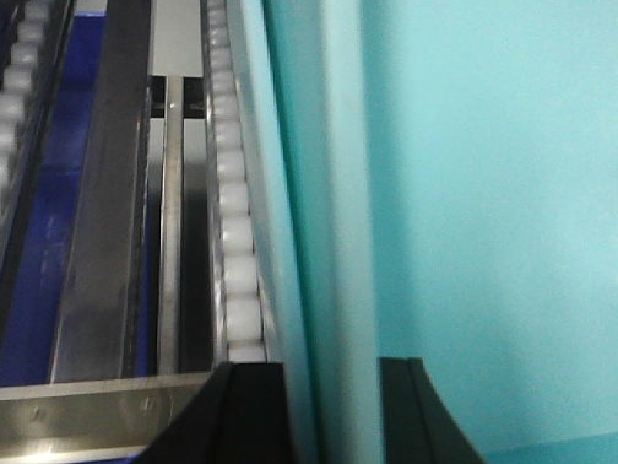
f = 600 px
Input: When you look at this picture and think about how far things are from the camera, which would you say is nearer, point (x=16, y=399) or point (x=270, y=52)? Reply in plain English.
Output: Of point (x=16, y=399) and point (x=270, y=52), the camera is closer to point (x=270, y=52).
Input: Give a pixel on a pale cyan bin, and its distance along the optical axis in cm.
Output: (x=520, y=201), 20.1 centimetres
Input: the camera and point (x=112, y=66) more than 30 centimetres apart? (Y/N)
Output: Y.
